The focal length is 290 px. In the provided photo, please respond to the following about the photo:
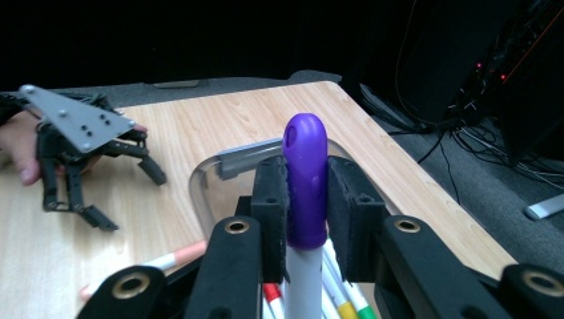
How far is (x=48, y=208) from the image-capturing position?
11.34 inches

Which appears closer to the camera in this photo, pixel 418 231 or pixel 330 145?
pixel 418 231

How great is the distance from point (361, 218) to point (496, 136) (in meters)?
2.225

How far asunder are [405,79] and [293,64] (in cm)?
62.0

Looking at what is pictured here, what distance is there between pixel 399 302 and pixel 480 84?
200.5 centimetres

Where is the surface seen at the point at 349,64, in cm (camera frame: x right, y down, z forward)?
(36.8, -51.8, 156.9)

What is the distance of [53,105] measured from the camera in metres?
0.256

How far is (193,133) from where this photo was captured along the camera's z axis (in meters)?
0.472

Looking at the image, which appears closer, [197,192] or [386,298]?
[386,298]

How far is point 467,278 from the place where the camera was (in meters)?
0.053

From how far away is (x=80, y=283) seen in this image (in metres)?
0.294

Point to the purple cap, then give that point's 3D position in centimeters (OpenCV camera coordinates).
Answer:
(305, 180), at (0.9, 0.7, 10.4)

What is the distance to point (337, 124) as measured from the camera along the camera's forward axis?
1.811 feet

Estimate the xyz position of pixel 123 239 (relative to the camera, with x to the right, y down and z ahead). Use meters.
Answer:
(-0.183, 0.093, 0.333)

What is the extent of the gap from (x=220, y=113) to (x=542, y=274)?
19.64 inches

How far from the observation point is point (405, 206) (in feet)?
1.439

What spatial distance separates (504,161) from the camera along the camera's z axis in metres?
1.680
